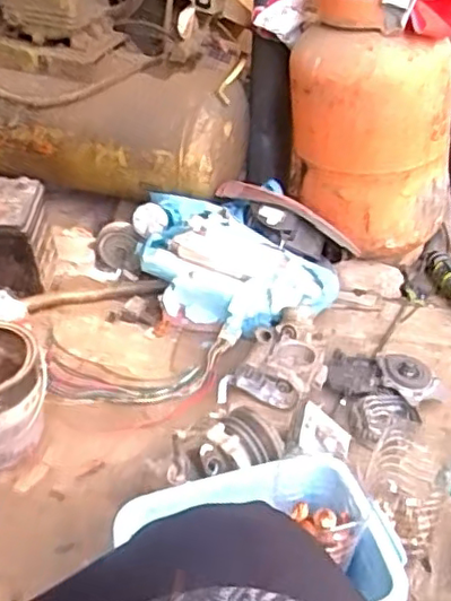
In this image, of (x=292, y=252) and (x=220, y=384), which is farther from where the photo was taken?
(x=292, y=252)

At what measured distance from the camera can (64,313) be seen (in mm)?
1226

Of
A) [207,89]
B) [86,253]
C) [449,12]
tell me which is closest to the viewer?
[449,12]

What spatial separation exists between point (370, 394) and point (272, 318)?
20.7 cm

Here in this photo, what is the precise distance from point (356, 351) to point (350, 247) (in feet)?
0.59

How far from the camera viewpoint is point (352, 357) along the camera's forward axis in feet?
3.73

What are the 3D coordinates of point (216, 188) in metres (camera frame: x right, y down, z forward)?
(-0.017, -0.216, 1.267)

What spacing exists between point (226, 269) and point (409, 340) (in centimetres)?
34.6

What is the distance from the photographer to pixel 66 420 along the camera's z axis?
3.406 feet

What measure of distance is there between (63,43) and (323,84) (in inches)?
19.41

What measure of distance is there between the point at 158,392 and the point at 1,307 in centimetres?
29.2

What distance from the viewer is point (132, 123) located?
4.024 ft

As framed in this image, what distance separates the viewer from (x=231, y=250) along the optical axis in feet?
3.85

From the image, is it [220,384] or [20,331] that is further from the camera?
[220,384]

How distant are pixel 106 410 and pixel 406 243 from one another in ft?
2.09

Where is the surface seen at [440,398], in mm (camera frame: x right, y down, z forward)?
(329, 148, 1027)

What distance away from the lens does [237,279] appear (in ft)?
3.81

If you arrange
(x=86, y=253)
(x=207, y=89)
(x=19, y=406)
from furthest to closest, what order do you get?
1. (x=86, y=253)
2. (x=207, y=89)
3. (x=19, y=406)

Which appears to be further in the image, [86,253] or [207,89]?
[86,253]

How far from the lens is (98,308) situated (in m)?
1.23

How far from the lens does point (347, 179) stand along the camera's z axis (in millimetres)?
1212

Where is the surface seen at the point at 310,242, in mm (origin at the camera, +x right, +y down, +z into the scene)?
(159, -110, 1242)

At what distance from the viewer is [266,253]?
1.18 metres
